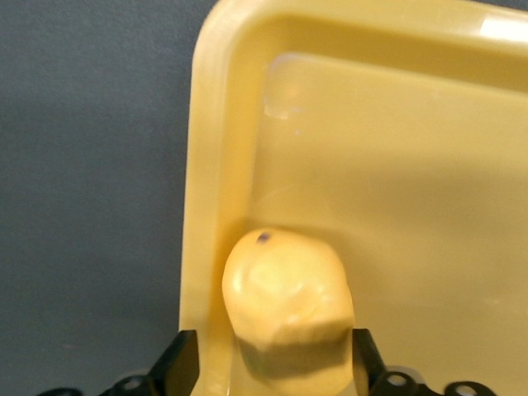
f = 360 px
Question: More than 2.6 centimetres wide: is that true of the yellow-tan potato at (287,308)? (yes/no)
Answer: yes

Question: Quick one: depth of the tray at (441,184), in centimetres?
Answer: 17.7 centimetres

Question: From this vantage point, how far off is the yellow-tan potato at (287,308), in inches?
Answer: 5.8 inches

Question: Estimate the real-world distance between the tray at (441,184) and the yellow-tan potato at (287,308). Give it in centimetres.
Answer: 9.8 centimetres

